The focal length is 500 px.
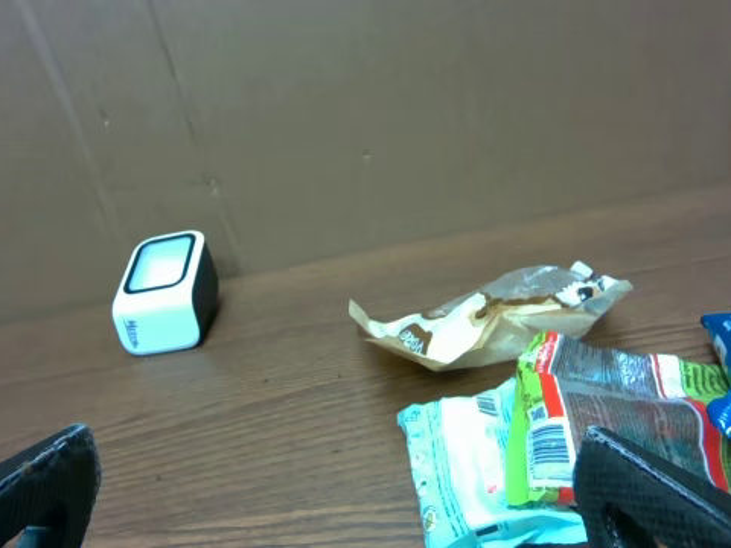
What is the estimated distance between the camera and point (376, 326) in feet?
1.435

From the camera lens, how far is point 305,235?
0.636 metres

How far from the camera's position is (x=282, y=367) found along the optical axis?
44.1 centimetres

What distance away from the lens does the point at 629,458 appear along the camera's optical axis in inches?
3.20

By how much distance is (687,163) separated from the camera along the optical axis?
59.3 centimetres

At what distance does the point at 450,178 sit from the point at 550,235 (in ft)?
0.433

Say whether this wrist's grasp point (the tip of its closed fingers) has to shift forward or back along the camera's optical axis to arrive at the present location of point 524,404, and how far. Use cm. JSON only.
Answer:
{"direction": "forward", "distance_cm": 19.5}

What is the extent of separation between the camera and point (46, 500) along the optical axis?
0.249 ft

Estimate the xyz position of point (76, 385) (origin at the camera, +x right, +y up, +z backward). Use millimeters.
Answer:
(-294, -114, -482)

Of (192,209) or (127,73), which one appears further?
(192,209)

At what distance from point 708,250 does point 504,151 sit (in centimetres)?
22.6

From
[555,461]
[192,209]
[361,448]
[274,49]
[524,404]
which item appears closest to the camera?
[555,461]

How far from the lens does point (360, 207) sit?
2.035ft

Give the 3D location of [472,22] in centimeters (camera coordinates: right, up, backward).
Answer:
(11.1, 26.2, -51.9)

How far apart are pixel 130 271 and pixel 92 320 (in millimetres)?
141

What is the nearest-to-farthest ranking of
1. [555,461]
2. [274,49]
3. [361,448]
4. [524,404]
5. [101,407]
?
[555,461] < [524,404] < [361,448] < [101,407] < [274,49]

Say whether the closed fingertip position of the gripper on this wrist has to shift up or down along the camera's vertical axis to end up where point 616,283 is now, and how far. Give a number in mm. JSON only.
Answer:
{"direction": "up", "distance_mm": 28}

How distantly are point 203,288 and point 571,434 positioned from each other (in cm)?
39.9

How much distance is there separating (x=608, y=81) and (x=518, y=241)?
195 mm

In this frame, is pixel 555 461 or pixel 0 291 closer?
pixel 555 461

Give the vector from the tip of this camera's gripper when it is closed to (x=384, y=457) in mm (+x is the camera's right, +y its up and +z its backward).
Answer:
(19, -87, -235)

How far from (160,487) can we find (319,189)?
382mm

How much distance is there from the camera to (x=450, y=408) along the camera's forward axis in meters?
0.310

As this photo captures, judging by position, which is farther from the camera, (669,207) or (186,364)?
(669,207)

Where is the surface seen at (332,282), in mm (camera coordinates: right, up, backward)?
(-39, -10, -575)

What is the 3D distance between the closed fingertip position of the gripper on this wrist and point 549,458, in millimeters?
190

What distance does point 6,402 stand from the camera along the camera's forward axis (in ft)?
1.569
